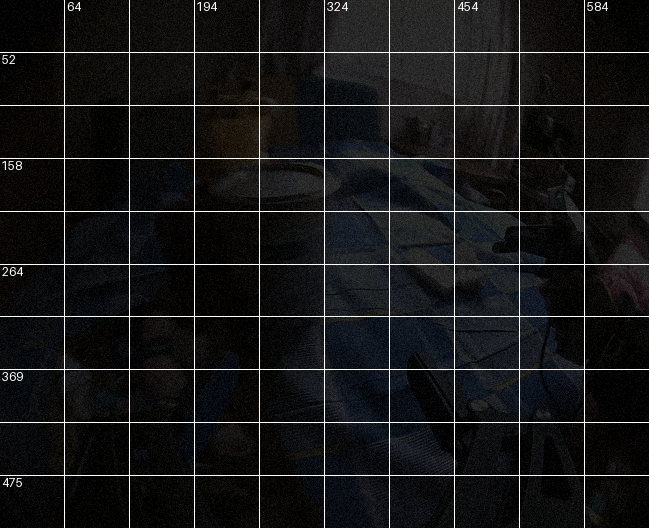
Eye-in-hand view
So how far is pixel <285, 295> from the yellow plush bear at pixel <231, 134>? 19.4 cm.
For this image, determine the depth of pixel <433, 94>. 109.3 cm.
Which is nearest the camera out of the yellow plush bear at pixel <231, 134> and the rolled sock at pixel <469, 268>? The yellow plush bear.
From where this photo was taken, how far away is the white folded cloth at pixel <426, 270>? 36.9 cm.
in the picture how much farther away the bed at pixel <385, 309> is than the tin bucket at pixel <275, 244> 11.2 cm.
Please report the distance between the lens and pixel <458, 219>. 54.2 cm.
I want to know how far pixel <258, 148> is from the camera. 25.6 cm.
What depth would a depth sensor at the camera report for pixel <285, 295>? 26.1 cm.
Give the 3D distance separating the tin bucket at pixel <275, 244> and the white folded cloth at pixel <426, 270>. 25.6 cm.
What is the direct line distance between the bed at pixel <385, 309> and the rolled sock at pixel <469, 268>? 18.8 cm.
